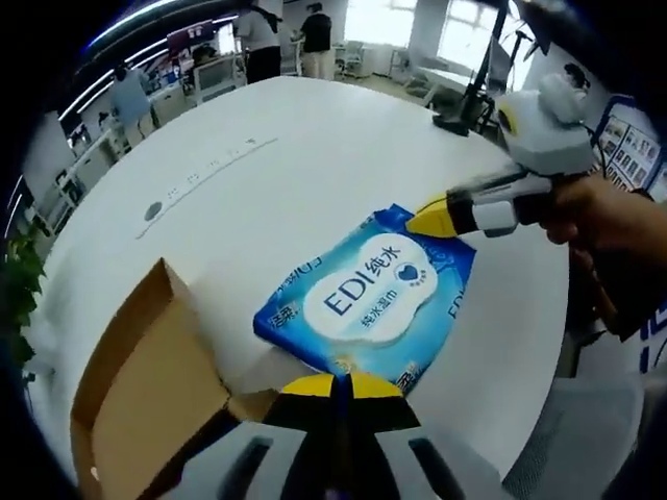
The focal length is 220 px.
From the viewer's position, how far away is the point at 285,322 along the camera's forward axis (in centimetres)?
13.1

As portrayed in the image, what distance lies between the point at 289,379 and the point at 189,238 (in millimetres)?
207

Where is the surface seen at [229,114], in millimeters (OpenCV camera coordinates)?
(-304, -421, 412)

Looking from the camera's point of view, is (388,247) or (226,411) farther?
(388,247)

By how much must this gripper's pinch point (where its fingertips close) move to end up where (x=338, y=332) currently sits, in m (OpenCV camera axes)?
(-0.001, -0.014, 0.003)

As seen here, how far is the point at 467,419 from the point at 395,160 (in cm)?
35.2

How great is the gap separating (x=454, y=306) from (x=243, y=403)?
15.2 centimetres

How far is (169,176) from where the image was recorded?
0.29 meters

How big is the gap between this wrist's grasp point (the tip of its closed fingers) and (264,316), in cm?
5.4

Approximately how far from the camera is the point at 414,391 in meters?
0.16

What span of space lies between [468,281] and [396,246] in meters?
0.10

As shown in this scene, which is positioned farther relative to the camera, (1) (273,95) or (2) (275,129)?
(1) (273,95)

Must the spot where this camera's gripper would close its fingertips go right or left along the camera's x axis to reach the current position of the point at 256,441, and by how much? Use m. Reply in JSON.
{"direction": "left", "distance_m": 0.025}

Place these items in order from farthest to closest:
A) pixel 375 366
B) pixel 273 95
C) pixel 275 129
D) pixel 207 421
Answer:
pixel 273 95 → pixel 275 129 → pixel 375 366 → pixel 207 421

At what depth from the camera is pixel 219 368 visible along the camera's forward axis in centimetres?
16.0

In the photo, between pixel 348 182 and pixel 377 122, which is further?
pixel 377 122

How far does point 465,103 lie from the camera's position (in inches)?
22.24

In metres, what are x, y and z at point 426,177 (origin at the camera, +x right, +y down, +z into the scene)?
(0.124, -0.142, 0.292)

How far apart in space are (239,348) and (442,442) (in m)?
0.20

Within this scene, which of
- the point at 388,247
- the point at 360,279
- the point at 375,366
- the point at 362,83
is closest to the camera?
the point at 375,366

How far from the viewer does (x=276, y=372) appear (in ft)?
0.54

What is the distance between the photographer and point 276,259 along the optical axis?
0.21 meters

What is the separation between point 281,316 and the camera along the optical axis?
0.13 meters

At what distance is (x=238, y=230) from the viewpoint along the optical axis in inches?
9.01

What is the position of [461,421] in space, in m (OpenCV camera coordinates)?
(0.107, 0.137, 0.145)

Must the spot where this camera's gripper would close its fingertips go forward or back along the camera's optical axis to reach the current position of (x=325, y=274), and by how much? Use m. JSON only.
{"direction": "forward", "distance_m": 0.029}

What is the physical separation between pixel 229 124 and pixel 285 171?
0.944 feet
